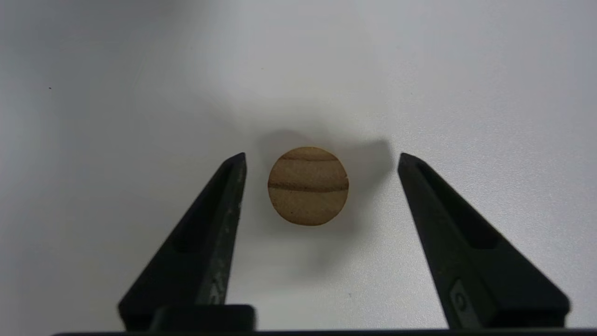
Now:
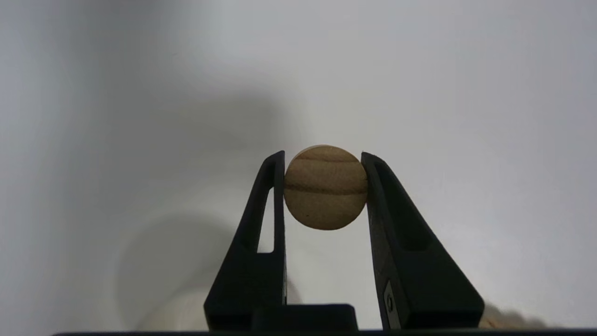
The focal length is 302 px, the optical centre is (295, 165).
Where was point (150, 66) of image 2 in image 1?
[25, 104]
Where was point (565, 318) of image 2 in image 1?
out of view
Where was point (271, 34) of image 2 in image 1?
[195, 48]
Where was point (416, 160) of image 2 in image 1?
hidden
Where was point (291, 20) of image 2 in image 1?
[224, 24]
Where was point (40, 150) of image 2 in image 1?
out of view
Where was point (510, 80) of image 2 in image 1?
[560, 97]
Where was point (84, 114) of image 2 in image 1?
out of view
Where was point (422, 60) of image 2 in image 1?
[425, 75]
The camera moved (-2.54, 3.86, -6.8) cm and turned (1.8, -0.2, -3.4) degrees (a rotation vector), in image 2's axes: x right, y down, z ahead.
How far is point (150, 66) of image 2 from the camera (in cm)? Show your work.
Same point in image 1: (25, 104)
Lens distortion: small
Without the rotation = (25, 104) rotated by (-1.8, 0.2, 3.4) degrees = (32, 98)
Shift in x = 32 - 150 = -118 px
Pixels from centre = 32 - 295 = -263 px
Depth = (focal length * move right - pixels from centre * move ahead) / shift = (302 * (-2.54) - (-263) * (-6.8)) / (-118) = (-767.08 - 1788.4) / (-118) = -2555.48 / (-118) = 21.7 cm
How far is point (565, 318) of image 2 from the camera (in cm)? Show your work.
Same point in image 1: out of view, so can't triangulate
Estimated depth ~ 20.7 cm
